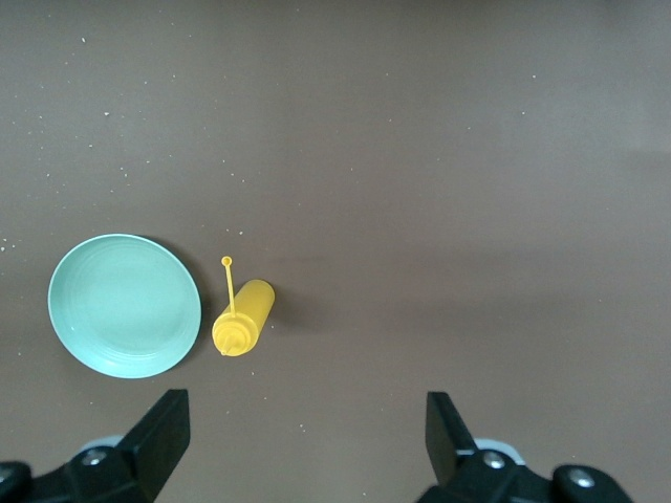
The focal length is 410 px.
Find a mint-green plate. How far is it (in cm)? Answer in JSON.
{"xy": [124, 301], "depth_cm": 54.8}
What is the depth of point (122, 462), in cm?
10.8
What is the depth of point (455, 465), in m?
0.11
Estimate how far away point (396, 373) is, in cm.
58.2
